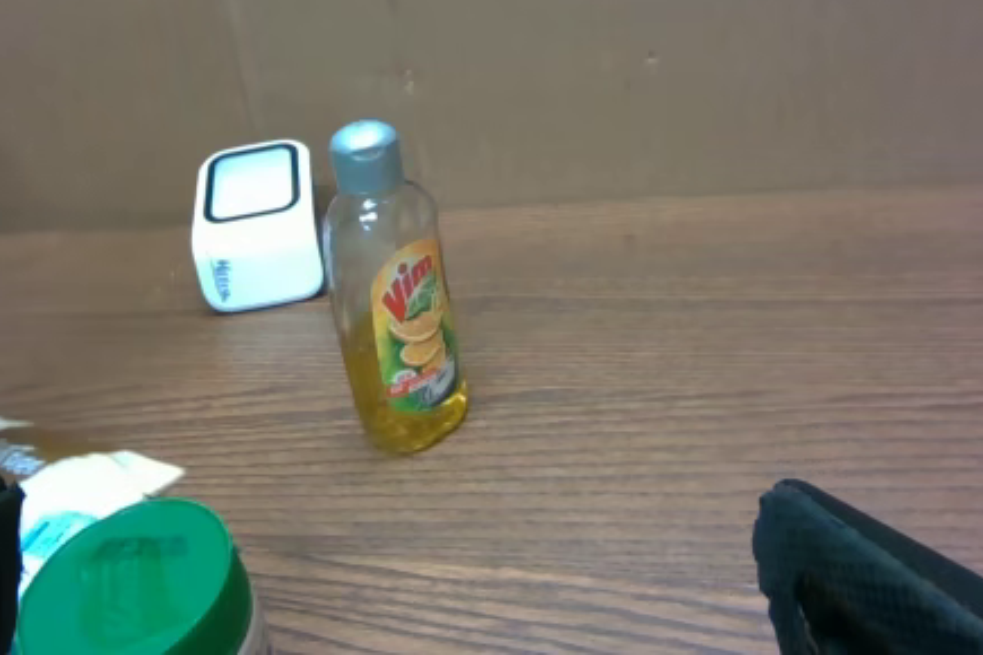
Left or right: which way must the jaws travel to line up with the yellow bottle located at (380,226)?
Left.

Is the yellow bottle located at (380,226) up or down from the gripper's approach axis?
Down.

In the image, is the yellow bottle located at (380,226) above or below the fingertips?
Above.

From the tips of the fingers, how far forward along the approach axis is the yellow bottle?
About 0.232 m.

